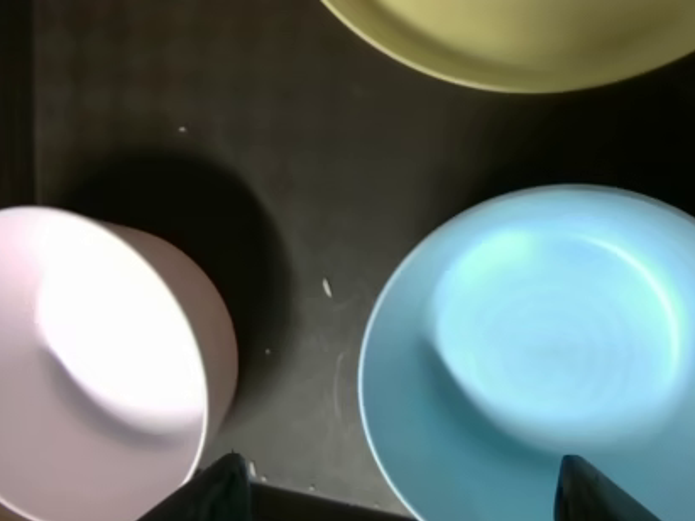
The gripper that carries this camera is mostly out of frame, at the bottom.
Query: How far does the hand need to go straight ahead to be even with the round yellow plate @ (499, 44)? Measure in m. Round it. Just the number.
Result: 0.13
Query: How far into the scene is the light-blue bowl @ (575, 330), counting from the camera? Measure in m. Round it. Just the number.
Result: 0.20
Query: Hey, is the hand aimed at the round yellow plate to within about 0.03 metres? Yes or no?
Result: no
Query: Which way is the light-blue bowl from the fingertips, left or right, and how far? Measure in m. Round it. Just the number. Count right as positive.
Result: 0.06
